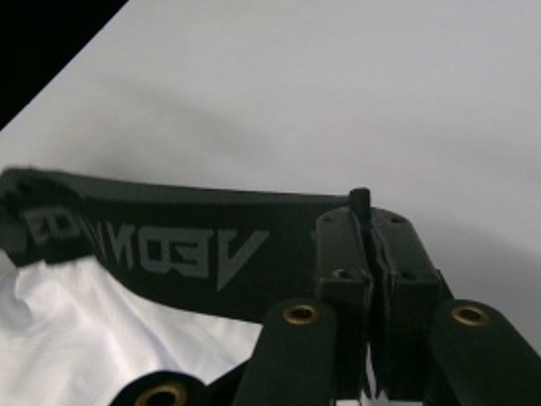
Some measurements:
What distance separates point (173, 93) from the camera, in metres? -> Estimated at 0.387 metres.
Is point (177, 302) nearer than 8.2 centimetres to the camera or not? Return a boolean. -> false
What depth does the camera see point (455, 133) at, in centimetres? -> 21.9 centimetres or so.
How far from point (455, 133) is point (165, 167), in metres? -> Close to 0.209 metres.
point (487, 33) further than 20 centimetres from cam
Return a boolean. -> true
